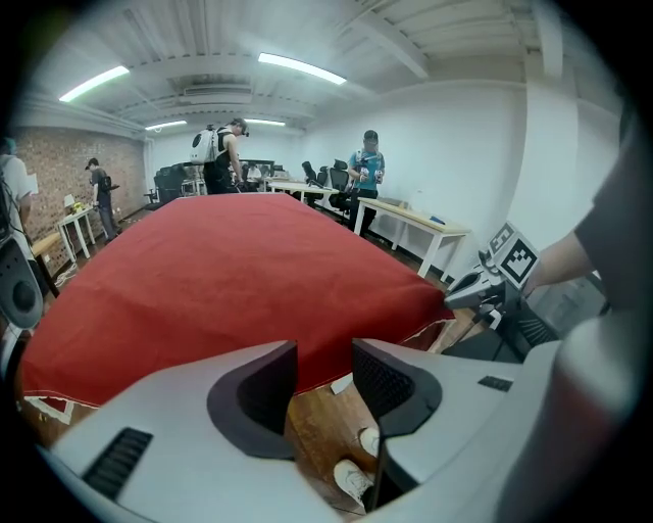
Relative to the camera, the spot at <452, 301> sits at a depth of 0.8 ft.
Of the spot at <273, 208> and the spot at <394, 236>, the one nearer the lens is the spot at <273, 208>.
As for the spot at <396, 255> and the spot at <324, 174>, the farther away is the spot at <324, 174>.
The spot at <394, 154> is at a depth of 6.6 ft.
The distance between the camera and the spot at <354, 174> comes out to 6.4 ft.
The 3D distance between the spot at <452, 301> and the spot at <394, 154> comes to 8.6 ft.
